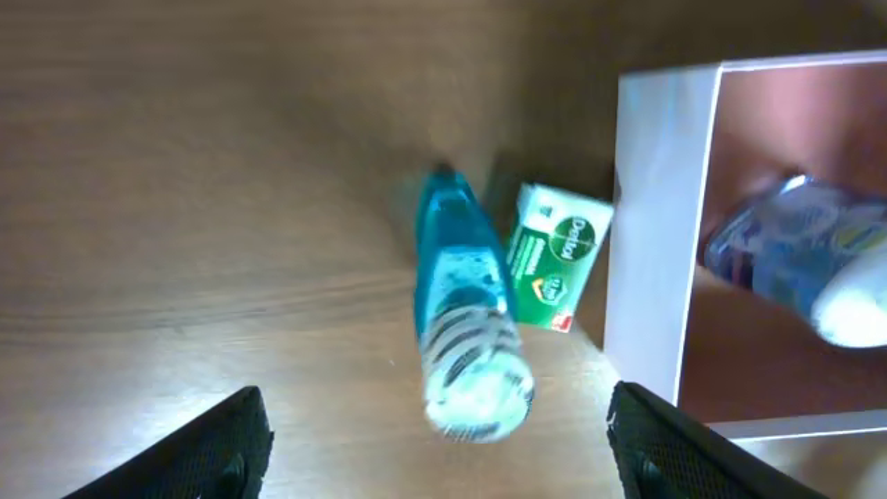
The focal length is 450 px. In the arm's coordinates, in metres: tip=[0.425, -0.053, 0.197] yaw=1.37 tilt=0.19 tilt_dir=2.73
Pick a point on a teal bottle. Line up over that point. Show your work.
Teal bottle: at (464, 326)
Where the gripper would land: (435, 306)
Offset right in the picture ≈ 0.008 m
Offset up in the picture ≈ -0.001 m
Picture right, in the arm's axes = (cos(yaw), sin(yaw)) = (cos(1.37), sin(1.37)) = (0.199, 0.980)
Picture up, in the arm's axes = (-sin(yaw), cos(yaw)) = (-0.980, 0.199)
Move = offset right · picture right + offset up · picture up = 0.008 · (0.199, 0.980) + (-0.001) · (-0.980, 0.199) = (0.003, 0.008) m
Goal = tip + move = (0.425, -0.053) + (0.003, 0.008) = (0.428, -0.045) m
Distance to move = √(0.003² + 0.008²) = 0.009 m
Lined up to begin with (within 0.02 m)? 0.009 < 0.02, so yes
